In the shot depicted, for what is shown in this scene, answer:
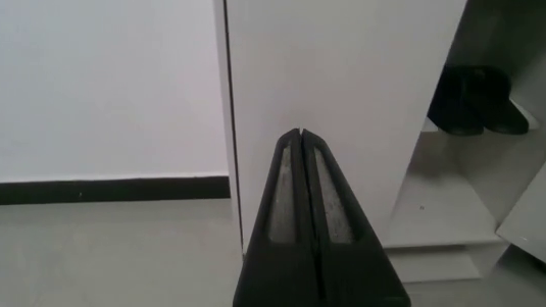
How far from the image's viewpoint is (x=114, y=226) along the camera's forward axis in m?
0.813

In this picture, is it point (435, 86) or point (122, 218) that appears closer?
point (435, 86)

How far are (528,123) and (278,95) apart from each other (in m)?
0.419

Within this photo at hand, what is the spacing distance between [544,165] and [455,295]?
0.341 meters

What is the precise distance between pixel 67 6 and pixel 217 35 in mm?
417

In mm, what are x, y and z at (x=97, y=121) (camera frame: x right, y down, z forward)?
(-386, -69, 733)

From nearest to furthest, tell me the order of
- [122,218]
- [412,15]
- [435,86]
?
[412,15] → [435,86] → [122,218]

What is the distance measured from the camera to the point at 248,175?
466 mm

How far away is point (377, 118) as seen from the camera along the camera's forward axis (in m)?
0.433

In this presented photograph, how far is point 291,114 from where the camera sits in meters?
0.413

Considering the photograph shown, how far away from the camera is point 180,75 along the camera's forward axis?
679 millimetres

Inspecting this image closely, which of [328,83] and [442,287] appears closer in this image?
[328,83]

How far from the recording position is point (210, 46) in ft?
2.091

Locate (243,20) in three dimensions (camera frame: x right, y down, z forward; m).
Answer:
(-0.030, -0.132, 0.335)

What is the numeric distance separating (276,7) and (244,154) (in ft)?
0.614

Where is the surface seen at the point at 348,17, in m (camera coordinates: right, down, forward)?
(0.078, -0.141, 0.347)

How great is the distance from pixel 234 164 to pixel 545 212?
52.4 centimetres

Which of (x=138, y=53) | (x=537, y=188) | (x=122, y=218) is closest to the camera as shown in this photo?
(x=537, y=188)

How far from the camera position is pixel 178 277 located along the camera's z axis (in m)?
0.726

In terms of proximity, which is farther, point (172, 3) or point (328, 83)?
point (172, 3)

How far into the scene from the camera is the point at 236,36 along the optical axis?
0.343m

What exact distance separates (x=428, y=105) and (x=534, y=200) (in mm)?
308

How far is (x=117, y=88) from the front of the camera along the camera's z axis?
68.6 cm
